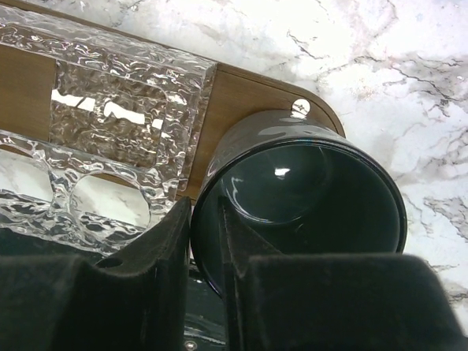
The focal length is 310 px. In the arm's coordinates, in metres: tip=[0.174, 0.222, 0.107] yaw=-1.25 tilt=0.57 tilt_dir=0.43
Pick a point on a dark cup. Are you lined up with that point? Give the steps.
Dark cup: pixel (297, 183)
Spot straight below the gripper: (206, 204)
Offset right in the picture ~ 0.055 m
Offset up in the picture ~ -0.013 m (measured parallel to the ground, though from here the point appears above the landing spot)
Picture right, in the arm's axes = (cos(yaw), sin(yaw)) = (cos(-1.25), sin(-1.25)) = (0.315, -0.949)
Picture up, in the arm's axes = (-sin(yaw), cos(yaw)) = (0.949, 0.315)
Move = offset right * picture right + offset up * picture up = 0.055 * (0.315, -0.949) + (-0.013) * (0.949, 0.315) = (0.005, -0.056) m
Target = tip + move = (0.174, 0.222) + (0.005, -0.056) = (0.179, 0.166) m
Length of the move = sqrt(0.005**2 + (-0.056)**2) = 0.056 m
Lined up (within 0.02 m)? 0.056 >= 0.02, so no
